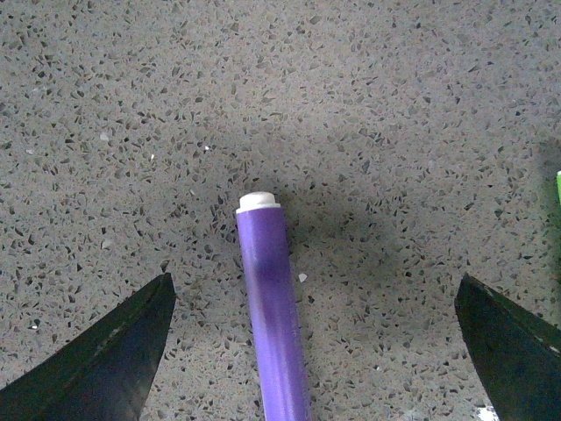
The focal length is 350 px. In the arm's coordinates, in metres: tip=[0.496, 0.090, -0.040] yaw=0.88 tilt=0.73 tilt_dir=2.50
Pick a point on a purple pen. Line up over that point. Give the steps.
Purple pen: at (271, 325)
Where the gripper would land: (306, 289)
Error right in the picture ≈ -0.012 m
Error up in the picture ≈ -0.012 m
Picture right, in the arm's axes = (cos(yaw), sin(yaw)) = (cos(0.88), sin(0.88)) = (0.637, 0.771)
Picture up, in the arm's axes = (-sin(yaw), cos(yaw)) = (-0.771, 0.637)
Move = error right * picture right + error up * picture up = -0.012 * (0.637, 0.771) + (-0.012) * (-0.771, 0.637) = (0.002, -0.017) m
New position = tip + move = (0.496, 0.090) + (0.002, -0.017) = (0.498, 0.073) m
Distance to move = sqrt(0.002^2 + (-0.017)^2) = 0.017 m
Lined up already (within 0.02 m)? 0.017 < 0.02, so yes
